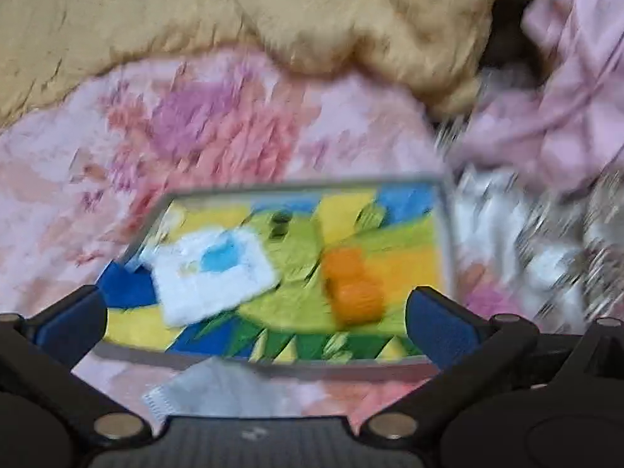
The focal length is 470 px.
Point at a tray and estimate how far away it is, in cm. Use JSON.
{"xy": [289, 361], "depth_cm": 39.1}
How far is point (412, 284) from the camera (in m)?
0.43
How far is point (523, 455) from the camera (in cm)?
4.4
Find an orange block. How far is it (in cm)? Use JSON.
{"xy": [352, 288], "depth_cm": 39.3}
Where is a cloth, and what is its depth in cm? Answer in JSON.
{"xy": [213, 275], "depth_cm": 47.6}
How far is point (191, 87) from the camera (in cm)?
73.3
